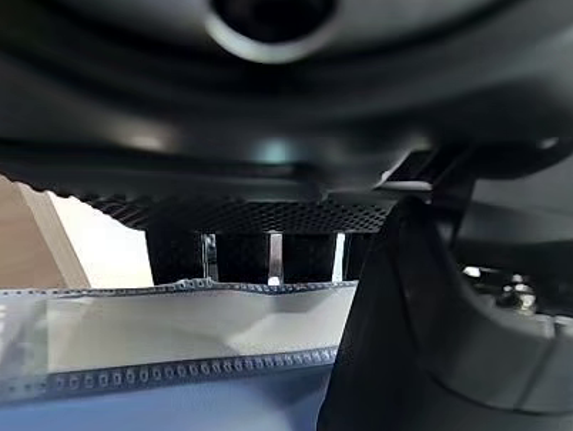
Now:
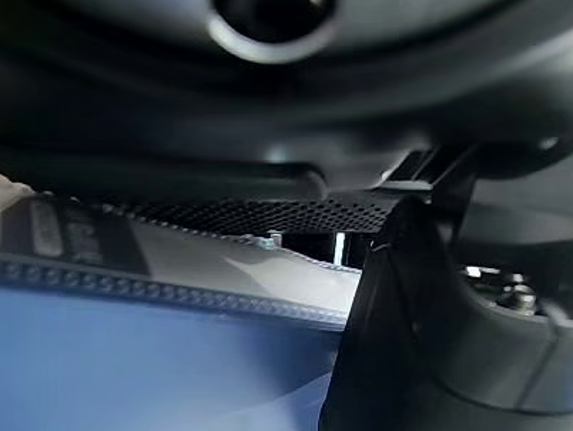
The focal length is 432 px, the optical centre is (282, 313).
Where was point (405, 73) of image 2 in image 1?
on the gripper
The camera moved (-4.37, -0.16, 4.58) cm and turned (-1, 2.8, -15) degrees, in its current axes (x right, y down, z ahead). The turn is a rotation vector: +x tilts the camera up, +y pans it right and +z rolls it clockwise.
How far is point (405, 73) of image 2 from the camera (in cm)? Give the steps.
Match in image 1: it moves with the camera, so can't triangulate
Estimated depth ≈ 5.1 cm
